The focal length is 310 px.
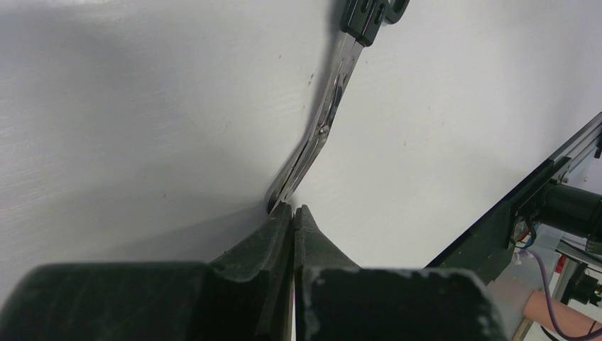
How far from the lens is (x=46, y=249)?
9.7cm

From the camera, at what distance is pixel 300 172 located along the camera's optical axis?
0.491 feet

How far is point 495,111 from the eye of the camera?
0.883 ft

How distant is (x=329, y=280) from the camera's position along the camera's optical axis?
0.105 feet

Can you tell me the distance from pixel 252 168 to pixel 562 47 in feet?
1.222

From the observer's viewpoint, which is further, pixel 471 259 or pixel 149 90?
pixel 471 259

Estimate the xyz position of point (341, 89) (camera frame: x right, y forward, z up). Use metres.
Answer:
(0.018, 0.148, 0.041)

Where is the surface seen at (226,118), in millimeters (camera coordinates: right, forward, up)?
(-31, 120, 22)

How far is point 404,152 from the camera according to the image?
0.203 metres

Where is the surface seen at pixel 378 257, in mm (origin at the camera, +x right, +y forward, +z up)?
(53, 224, -61)

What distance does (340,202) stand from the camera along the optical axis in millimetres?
178

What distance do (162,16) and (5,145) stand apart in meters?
0.058

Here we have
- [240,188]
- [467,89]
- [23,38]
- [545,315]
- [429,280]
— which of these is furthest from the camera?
[545,315]

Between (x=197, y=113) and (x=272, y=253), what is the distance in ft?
0.197

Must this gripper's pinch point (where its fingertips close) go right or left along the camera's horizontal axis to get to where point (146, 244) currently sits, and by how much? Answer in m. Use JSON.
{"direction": "left", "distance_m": 0.056}

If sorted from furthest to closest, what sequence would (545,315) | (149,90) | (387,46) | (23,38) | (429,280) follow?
(545,315) → (387,46) → (149,90) → (23,38) → (429,280)

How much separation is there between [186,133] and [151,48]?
0.098 ft

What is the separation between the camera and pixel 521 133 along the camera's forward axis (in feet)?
1.071

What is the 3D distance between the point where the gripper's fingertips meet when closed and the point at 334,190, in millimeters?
31

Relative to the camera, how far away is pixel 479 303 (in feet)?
0.101

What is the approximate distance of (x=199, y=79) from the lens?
4.31 inches

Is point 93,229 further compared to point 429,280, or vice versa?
point 93,229

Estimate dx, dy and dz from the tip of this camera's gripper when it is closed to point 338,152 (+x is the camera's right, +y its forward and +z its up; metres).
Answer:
(0.023, 0.015, 0.028)

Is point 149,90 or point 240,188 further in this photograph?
point 240,188

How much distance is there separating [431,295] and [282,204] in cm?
11.0

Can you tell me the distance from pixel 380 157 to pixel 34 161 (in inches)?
6.29

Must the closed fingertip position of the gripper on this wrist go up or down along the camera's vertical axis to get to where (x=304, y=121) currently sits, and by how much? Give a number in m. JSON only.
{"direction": "up", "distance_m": 0.041}
